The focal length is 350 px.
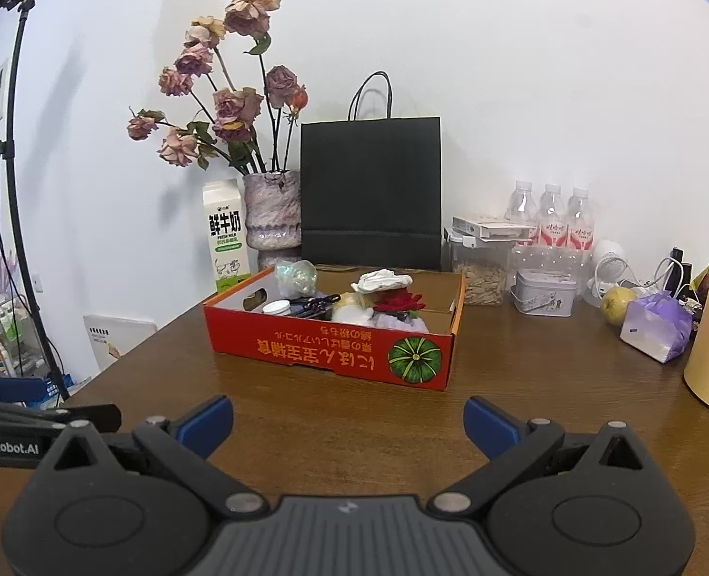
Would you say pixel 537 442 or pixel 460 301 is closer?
pixel 537 442

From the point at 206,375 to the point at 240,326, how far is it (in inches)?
3.03

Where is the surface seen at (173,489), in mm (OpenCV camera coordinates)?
(-34, 37, 52)

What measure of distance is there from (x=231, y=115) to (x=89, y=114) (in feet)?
2.440

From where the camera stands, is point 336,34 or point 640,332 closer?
point 640,332

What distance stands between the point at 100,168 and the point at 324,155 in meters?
0.765

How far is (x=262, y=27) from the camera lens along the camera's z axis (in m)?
0.383

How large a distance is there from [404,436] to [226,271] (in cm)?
47.3

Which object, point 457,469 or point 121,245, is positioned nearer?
point 457,469

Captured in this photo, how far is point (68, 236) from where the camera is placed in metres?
0.944

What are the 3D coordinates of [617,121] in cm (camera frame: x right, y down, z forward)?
(53.0, -35.1, 51.1)

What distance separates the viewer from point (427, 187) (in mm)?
552

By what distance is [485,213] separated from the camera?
0.654 m

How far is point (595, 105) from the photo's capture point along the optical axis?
0.516 m

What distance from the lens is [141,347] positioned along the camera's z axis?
480mm

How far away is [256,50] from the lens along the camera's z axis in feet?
1.345

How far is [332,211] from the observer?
2.017 ft
